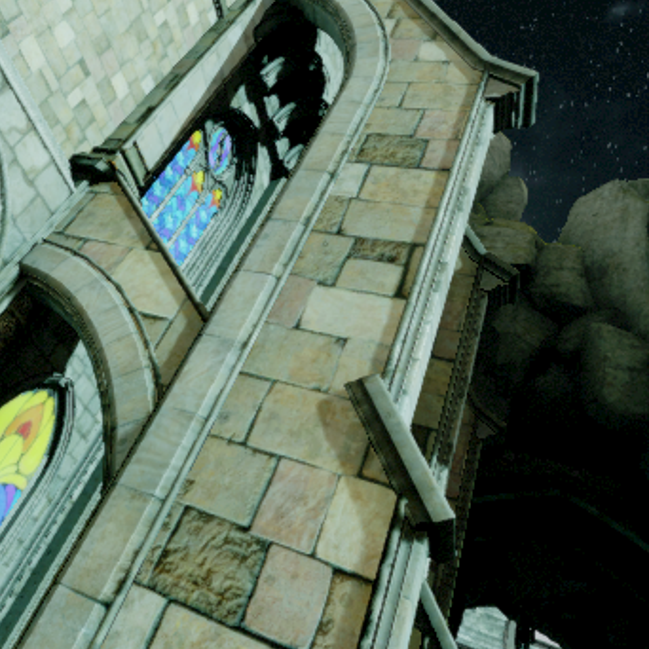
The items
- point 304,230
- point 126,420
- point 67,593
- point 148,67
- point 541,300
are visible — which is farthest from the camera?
point 541,300

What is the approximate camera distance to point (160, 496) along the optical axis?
215 inches

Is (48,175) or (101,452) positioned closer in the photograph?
(48,175)

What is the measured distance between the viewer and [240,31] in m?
11.2

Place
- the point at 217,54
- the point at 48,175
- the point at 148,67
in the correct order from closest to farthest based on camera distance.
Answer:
the point at 48,175 < the point at 148,67 < the point at 217,54

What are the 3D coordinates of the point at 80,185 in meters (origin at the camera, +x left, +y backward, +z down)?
(3.56, -8.41, -2.05)

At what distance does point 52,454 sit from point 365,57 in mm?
8120

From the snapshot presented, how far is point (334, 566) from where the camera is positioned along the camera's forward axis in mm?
4990

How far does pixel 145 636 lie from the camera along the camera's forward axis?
4.89m

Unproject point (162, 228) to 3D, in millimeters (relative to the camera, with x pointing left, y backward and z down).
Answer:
(4104, -14831, -2463)

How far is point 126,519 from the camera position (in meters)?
5.36

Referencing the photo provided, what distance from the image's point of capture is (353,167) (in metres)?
7.81

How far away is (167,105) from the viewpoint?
9680 mm

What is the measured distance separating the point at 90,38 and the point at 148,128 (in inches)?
63.2

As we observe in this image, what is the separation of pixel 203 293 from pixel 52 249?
5103mm

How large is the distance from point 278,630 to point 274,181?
11461 millimetres

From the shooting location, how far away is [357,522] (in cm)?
515

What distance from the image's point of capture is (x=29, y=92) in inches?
298

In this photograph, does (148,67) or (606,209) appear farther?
(606,209)

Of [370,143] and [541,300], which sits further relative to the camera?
[541,300]

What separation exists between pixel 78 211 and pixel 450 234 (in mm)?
5099

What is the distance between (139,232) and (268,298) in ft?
7.73

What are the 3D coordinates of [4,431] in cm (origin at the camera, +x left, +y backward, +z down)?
(604, -1154, 193)
